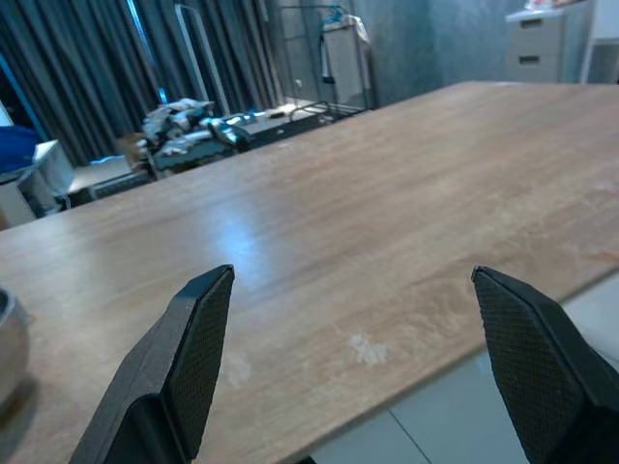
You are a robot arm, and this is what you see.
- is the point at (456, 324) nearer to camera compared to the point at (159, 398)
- No.
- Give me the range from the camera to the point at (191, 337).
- Around 7.8 centimetres.
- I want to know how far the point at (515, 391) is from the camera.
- The point at (515, 391) sits about 8.7 centimetres away.
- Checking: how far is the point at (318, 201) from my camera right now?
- The camera is 51.3 centimetres from the point at (318, 201).
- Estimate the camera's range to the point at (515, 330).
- 8.7 centimetres, roughly.
